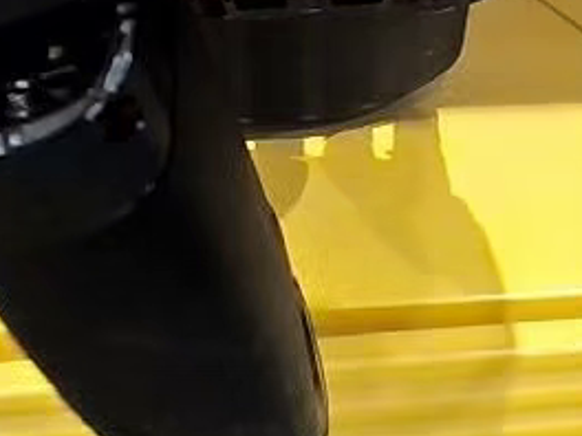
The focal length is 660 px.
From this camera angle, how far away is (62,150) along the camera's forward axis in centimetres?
5.7

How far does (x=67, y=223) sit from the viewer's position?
0.201 ft

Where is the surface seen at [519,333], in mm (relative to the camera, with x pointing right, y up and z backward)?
(49, -24, -145)

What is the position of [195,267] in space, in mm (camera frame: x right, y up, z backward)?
(-10, -5, -69)

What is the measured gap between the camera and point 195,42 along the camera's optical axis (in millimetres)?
65

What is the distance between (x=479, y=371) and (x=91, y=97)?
0.361ft

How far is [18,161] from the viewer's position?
56 millimetres

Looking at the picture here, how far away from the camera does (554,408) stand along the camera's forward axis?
0.151m

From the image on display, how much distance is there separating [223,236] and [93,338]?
0.017 m

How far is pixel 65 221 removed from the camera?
61mm

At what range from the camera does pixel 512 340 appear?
0.143 meters

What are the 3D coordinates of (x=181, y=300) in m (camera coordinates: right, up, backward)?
(-0.011, -0.009, -0.071)

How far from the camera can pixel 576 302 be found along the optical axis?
0.503ft

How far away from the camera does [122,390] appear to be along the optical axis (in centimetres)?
7.7
